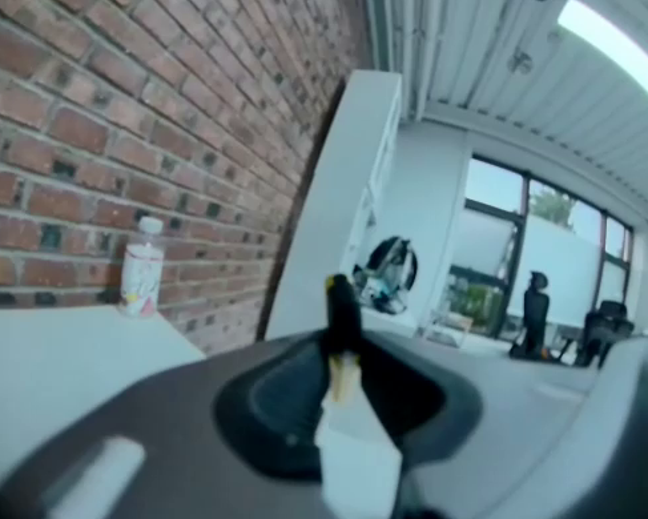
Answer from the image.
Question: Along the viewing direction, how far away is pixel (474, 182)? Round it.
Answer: Close to 190 centimetres.

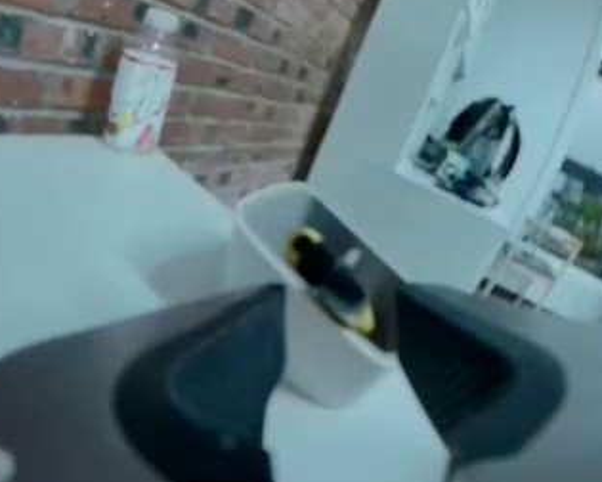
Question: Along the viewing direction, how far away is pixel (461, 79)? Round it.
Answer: Close to 141 centimetres.

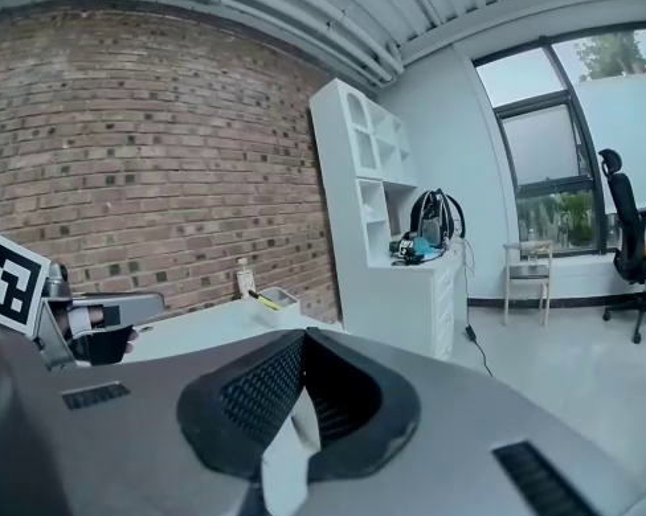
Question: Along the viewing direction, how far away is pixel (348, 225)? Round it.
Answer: Close to 113 centimetres.

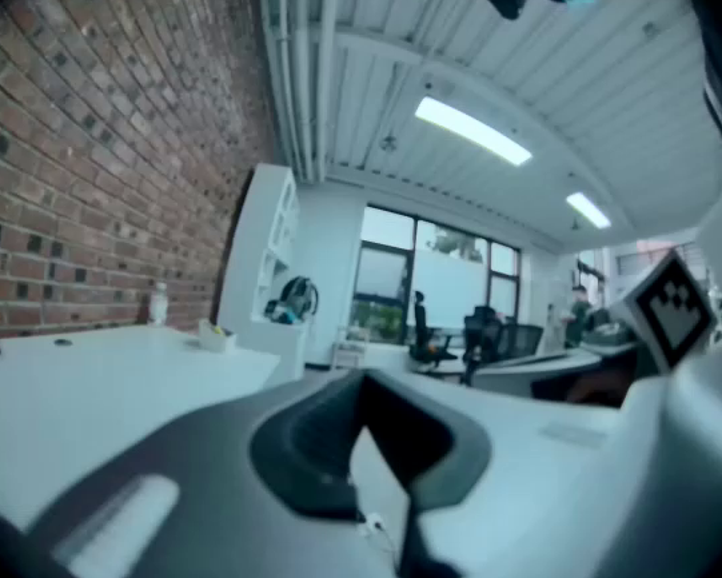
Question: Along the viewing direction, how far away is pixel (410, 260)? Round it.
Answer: Close to 318 centimetres.

